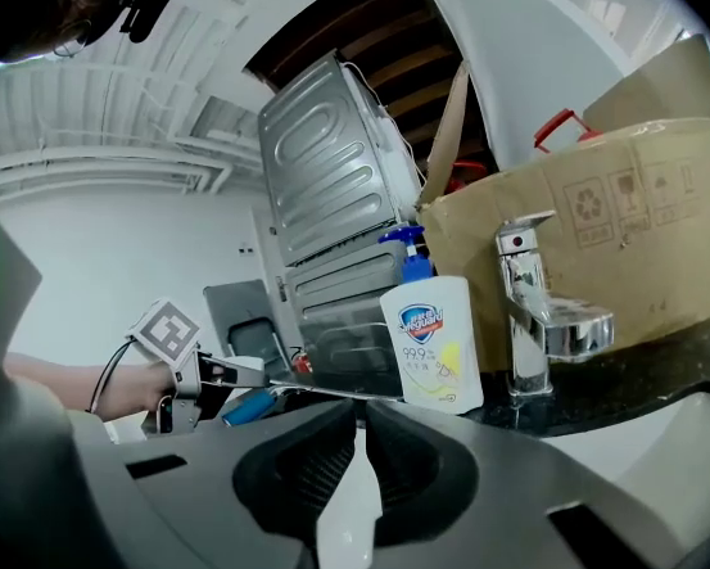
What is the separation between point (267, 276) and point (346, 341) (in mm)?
2042

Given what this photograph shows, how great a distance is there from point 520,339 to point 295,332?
2618mm

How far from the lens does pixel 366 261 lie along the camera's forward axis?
584mm

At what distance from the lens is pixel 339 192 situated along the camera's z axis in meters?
0.604

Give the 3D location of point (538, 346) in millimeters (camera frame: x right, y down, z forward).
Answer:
(178, 56, 138)

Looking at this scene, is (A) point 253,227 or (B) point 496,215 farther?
(A) point 253,227

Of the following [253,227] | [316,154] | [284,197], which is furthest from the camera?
[253,227]

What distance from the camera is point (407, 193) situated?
21.23 inches

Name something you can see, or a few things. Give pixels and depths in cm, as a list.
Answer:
- blue handle (243,406): 23.6 cm

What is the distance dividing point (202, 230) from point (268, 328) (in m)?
1.313

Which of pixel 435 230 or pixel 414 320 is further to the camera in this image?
pixel 435 230

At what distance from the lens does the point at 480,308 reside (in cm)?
22.0

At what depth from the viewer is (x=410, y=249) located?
19.6cm

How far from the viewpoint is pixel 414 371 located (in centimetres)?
18.5

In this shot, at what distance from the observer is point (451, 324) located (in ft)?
0.523

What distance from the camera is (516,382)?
0.151 m

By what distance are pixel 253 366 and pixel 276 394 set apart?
0.361 metres

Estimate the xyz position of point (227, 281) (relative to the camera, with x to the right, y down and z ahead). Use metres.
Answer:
(-1.397, -0.049, 1.926)
